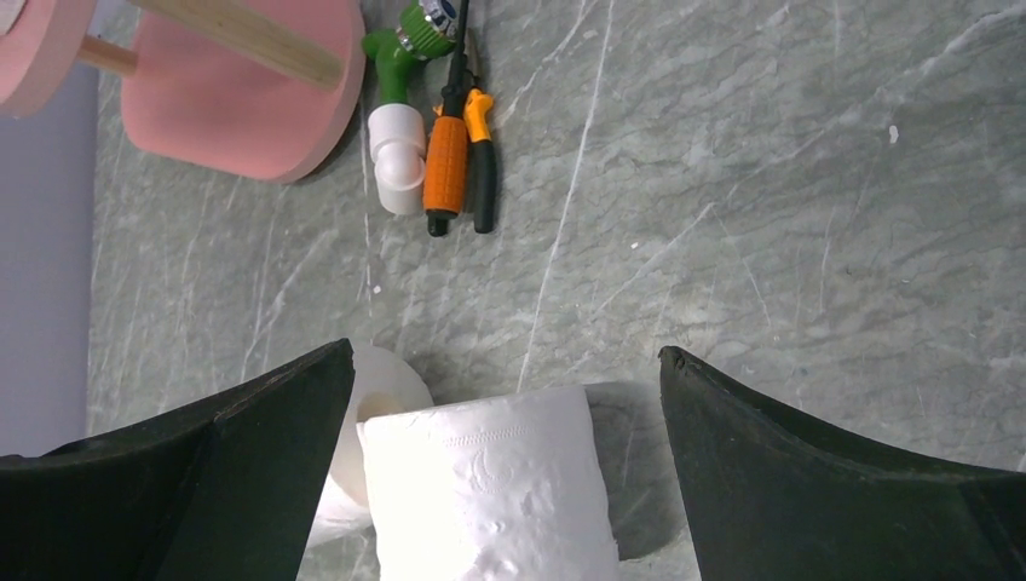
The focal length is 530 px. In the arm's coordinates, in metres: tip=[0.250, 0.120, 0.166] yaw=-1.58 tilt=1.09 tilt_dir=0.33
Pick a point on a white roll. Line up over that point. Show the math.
White roll: pixel (485, 487)
Where the gripper would land: (672, 352)
Error right in the picture ≈ -0.048 m
Error up in the picture ≈ -0.055 m
Picture right, in the arm's axes = (cos(yaw), sin(yaw)) = (cos(-1.58), sin(-1.58)) = (-0.009, -1.000)
Picture up, in the arm's axes = (-sin(yaw), cos(yaw)) = (1.000, -0.009)
Move = error right · picture right + error up · picture up = -0.048 · (-0.009, -1.000) + (-0.055) · (1.000, -0.009) = (-0.055, 0.048) m
Goal = tip + move = (0.250, 0.120) + (-0.055, 0.048) = (0.195, 0.168) m
Length of the move = √((-0.055)² + 0.048²) = 0.073 m
Lined up already (within 0.02 m)? 0.073 ≥ 0.02, so no
